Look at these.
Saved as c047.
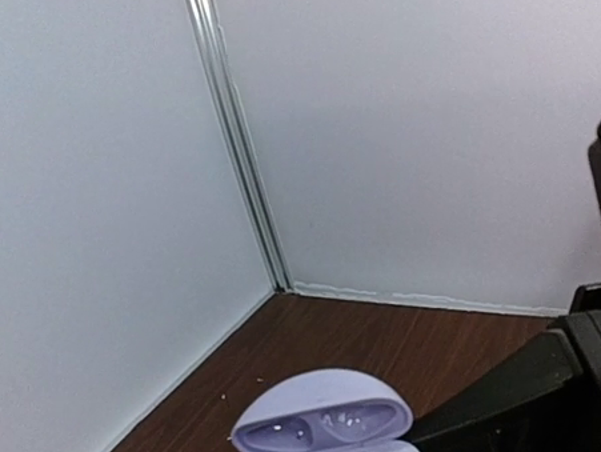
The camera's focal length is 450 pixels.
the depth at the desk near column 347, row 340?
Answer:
65.4 cm.
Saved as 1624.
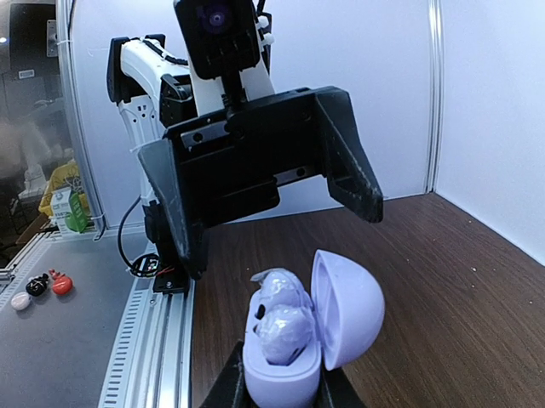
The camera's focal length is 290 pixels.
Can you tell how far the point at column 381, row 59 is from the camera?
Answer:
Approximately 68.2 cm.
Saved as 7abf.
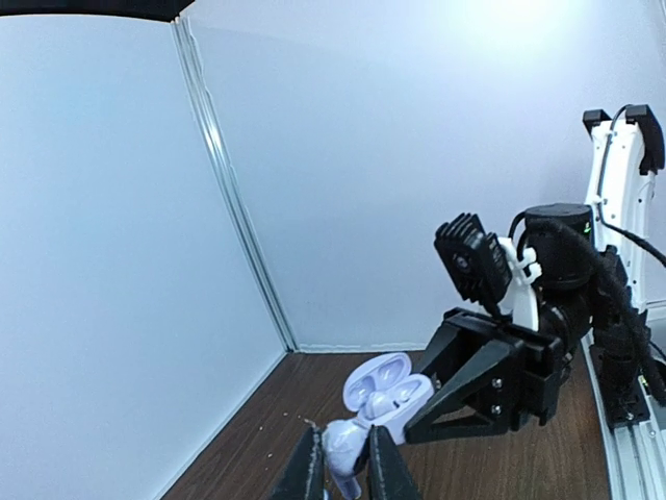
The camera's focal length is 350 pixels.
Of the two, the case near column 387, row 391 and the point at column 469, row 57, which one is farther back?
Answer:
It would be the point at column 469, row 57.
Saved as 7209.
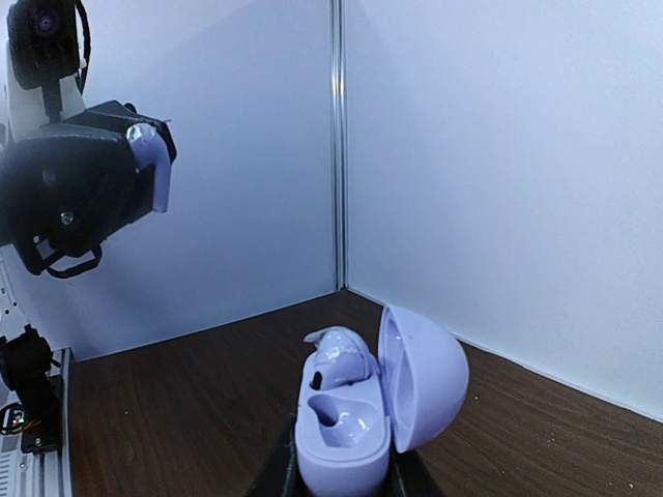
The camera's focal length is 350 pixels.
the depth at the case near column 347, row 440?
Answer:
6.9 cm, roughly.
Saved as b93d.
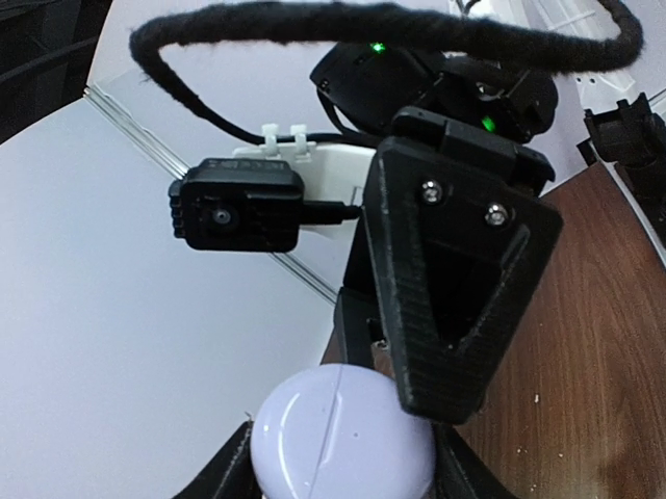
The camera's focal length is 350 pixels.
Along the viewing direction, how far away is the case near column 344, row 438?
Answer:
Maybe 7.6 cm.
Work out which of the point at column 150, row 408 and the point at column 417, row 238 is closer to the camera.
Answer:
The point at column 417, row 238, I think.
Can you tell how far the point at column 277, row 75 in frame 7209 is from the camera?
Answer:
It's 74.9 cm away.
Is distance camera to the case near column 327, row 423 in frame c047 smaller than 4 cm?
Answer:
no
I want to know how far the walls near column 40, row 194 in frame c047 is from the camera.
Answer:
It's 52.7 cm away.
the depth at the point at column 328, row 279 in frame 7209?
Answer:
The depth is 97.4 cm.
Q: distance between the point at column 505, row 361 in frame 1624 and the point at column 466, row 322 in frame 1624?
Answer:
They're about 9.6 cm apart.
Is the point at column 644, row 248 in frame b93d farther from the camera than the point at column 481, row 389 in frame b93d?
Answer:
yes
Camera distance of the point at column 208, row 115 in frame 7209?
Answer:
About 67.5 cm from the camera.
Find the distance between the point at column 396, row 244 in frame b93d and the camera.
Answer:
It's about 8.4 cm away.
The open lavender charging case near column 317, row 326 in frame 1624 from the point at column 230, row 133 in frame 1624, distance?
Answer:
Around 11.9 cm, point to point.
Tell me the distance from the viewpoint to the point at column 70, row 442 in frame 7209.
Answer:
It's 34.7 cm away.
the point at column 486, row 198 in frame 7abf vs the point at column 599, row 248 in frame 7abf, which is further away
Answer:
The point at column 486, row 198 in frame 7abf.
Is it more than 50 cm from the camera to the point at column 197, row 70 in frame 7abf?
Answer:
yes
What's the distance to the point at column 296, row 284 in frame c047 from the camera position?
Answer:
I'd say 88.9 cm.
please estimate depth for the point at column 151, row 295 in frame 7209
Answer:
Estimated at 67.2 cm.
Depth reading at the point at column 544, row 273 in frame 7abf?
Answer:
About 23.9 cm from the camera.
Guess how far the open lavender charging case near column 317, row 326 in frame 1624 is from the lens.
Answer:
Roughly 7.6 cm.
